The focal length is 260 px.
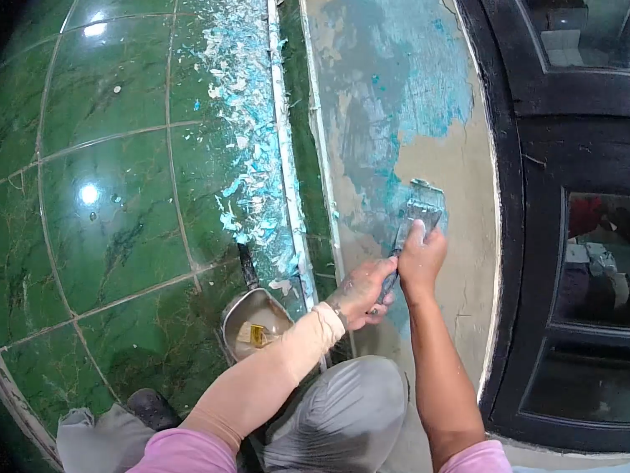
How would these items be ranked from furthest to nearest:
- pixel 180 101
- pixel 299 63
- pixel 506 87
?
pixel 299 63, pixel 180 101, pixel 506 87

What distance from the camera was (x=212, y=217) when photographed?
0.519 m

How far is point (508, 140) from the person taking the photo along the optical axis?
27.1 centimetres

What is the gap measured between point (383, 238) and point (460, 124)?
262mm

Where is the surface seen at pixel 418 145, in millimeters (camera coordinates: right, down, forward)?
(165, -150, 379)

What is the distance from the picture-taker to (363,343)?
62.6 cm

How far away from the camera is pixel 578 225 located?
62.05 inches

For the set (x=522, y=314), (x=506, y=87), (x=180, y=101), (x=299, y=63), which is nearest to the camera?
(x=506, y=87)

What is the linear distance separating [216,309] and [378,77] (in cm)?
57.3

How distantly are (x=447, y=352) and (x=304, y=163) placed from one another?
514 mm

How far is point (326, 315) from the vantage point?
1.033 ft

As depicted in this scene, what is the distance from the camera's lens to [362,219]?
1.699 ft

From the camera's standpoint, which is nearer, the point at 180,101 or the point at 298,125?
the point at 180,101

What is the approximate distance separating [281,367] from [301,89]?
575 millimetres

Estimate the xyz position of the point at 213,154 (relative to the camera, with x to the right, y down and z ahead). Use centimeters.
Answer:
(-22.1, -17.3, 50.5)

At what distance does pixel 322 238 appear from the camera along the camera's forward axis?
24.78 inches

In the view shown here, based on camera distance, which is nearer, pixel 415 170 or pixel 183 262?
pixel 415 170

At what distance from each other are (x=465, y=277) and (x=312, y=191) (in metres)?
0.394

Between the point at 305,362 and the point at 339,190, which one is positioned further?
the point at 339,190

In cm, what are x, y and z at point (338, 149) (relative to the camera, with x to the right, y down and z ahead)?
(4.6, -18.4, 52.0)

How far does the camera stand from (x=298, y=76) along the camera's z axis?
546 millimetres

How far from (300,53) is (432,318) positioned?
0.631 m

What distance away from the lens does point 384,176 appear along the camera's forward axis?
0.448 meters
